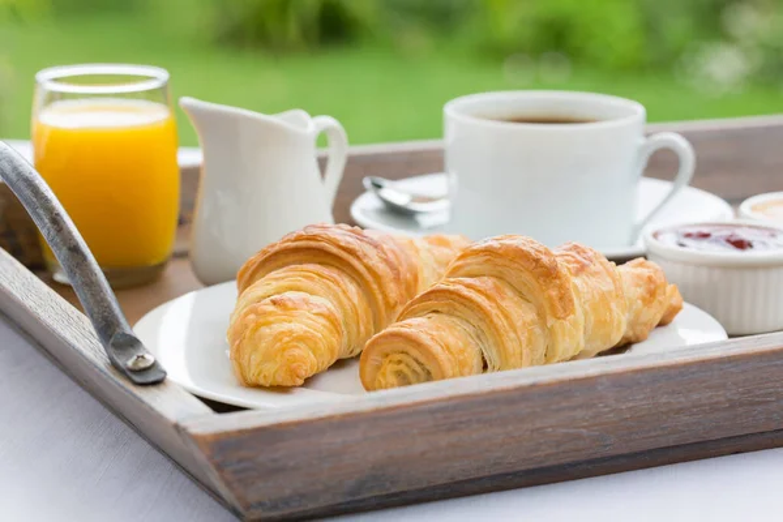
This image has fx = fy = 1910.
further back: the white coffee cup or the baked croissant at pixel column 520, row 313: white coffee cup
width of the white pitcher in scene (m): 0.080
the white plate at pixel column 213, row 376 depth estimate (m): 0.679
